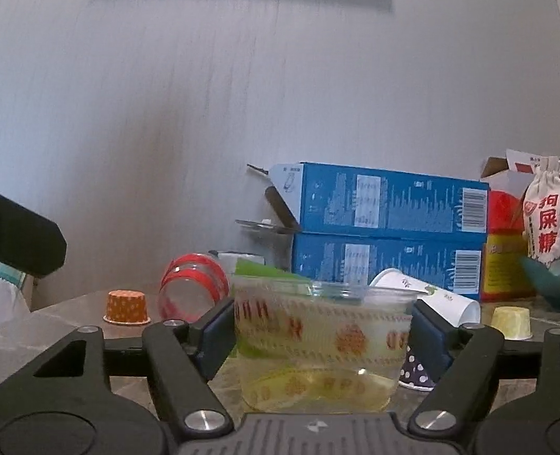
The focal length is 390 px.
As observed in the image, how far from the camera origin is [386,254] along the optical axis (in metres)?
0.564

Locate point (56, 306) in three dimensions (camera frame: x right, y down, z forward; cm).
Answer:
(-24.6, 8.7, 37.3)

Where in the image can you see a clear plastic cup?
(322,335)

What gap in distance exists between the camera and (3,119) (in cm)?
78.2

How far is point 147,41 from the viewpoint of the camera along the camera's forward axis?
2.665 ft

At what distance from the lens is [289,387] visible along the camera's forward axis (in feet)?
0.409

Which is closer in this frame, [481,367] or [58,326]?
[481,367]

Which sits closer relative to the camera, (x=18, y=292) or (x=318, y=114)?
(x=18, y=292)

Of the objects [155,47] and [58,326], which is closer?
[58,326]

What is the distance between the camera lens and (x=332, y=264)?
563 millimetres

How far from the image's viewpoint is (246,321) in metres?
0.127

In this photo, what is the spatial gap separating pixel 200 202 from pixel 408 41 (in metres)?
0.628

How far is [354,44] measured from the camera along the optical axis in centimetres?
84.2

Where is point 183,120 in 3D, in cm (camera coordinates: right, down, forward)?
(-21.1, -22.8, 81.1)

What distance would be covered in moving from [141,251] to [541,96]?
1.101 m

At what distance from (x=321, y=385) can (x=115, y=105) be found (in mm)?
846

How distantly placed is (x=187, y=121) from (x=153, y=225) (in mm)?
232

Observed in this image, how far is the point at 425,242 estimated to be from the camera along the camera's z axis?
0.565 metres
